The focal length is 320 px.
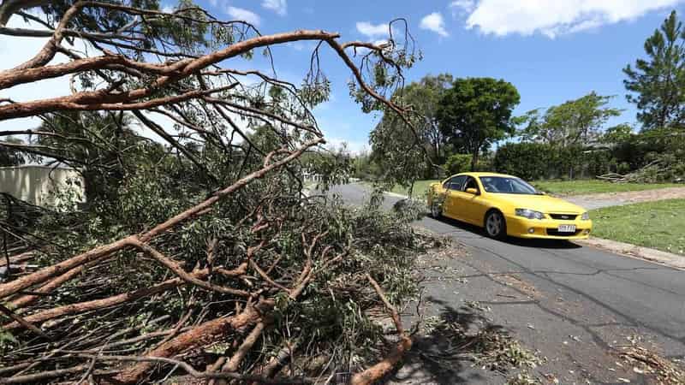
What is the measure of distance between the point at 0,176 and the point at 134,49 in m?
7.71

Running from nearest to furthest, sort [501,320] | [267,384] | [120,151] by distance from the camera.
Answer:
[267,384], [501,320], [120,151]

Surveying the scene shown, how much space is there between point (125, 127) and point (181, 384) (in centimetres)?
403

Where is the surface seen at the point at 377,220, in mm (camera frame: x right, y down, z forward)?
(462, 371, 4250)

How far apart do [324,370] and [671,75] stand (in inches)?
1463

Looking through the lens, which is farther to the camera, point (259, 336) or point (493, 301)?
point (493, 301)

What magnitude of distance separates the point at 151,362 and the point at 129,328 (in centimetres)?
42

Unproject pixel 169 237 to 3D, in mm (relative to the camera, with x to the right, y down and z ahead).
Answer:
(-1808, 471, 3342)

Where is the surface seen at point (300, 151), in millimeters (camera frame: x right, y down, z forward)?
(-433, -425, 3328)

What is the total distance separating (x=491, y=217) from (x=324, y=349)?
5475 millimetres

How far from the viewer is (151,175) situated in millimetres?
3574

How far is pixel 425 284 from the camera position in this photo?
401 cm

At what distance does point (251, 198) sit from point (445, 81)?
38.1 metres

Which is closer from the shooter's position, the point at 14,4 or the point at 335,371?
the point at 335,371

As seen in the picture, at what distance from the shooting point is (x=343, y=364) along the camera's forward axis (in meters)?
2.28

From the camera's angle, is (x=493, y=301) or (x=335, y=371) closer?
(x=335, y=371)

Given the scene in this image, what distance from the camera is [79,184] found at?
4.27 meters

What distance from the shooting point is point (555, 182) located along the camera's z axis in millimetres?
19297

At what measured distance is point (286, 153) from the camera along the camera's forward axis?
3.96 metres

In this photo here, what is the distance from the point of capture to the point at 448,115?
109 ft

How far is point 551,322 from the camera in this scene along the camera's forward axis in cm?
308

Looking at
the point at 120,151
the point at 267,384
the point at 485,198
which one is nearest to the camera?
the point at 267,384

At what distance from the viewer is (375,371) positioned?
2.11m
